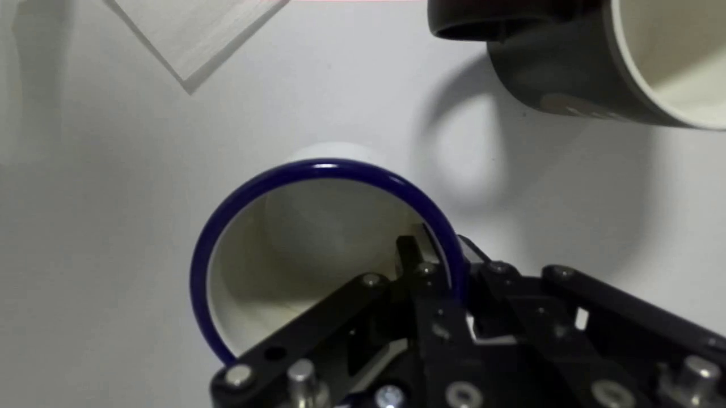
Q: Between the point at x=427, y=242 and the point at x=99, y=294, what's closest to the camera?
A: the point at x=427, y=242
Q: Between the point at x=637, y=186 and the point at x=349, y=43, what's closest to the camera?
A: the point at x=349, y=43
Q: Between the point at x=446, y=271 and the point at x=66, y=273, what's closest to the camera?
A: the point at x=446, y=271
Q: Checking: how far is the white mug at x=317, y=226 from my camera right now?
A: 20 cm
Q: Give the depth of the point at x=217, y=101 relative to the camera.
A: 19 cm
